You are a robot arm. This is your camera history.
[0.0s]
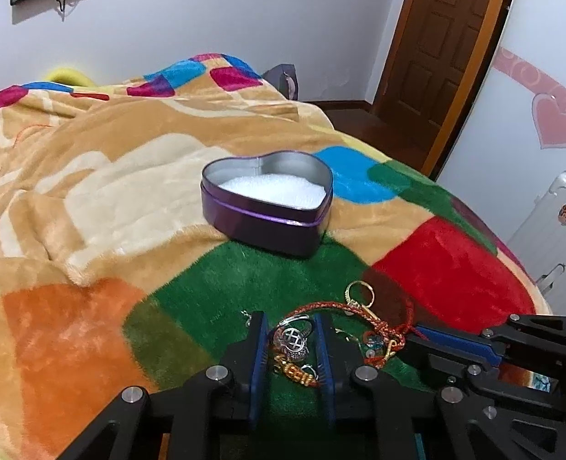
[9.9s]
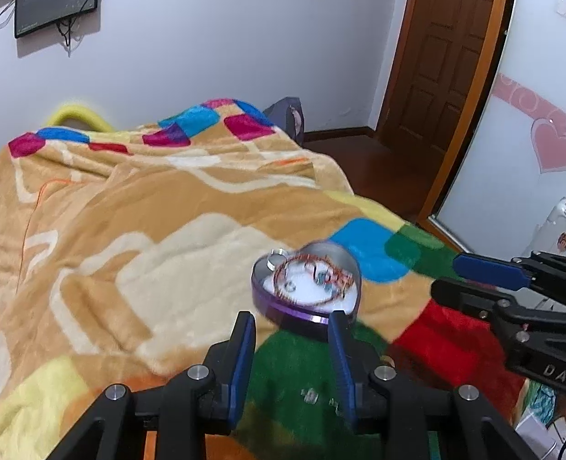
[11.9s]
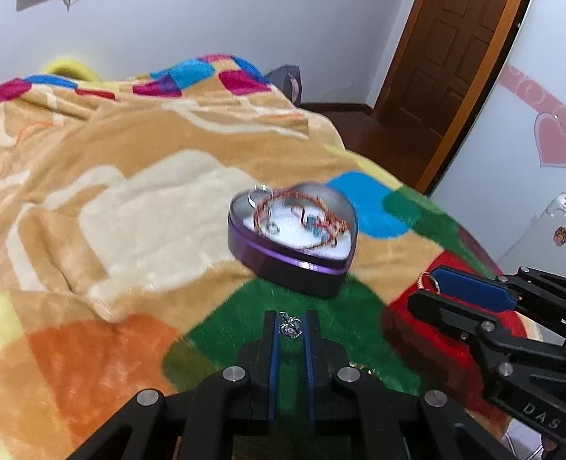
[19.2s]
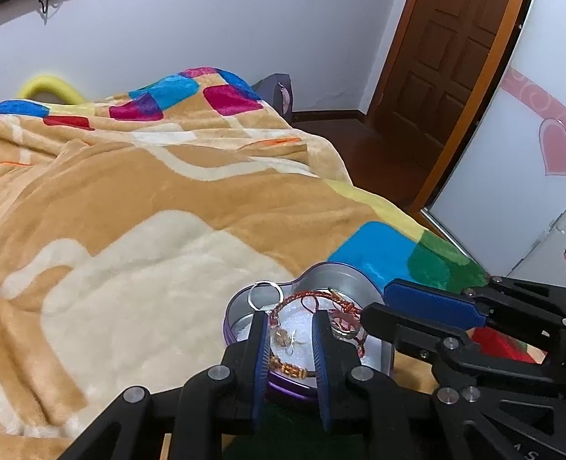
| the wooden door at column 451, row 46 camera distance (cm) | 121.1 |
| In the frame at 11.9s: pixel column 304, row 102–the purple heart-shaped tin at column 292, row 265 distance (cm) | 183.5 |
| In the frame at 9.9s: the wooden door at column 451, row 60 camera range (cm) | 130.8 |
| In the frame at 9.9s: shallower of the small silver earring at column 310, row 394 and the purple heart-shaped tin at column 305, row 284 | small silver earring |
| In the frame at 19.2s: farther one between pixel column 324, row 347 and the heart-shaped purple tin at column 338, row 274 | heart-shaped purple tin at column 338, row 274 |
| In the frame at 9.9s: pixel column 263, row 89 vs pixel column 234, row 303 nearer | pixel column 234, row 303 |
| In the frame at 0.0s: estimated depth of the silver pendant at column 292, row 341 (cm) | 13.6 |
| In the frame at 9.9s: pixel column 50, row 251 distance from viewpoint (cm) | 29.1 |
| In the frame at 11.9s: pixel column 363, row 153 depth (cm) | 162.6 |
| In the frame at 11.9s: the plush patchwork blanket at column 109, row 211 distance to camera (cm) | 21.9 |
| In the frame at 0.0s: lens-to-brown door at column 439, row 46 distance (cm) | 131.9 |
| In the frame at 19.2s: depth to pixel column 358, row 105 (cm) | 201.6 |
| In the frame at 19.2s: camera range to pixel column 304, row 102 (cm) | 171.8 |
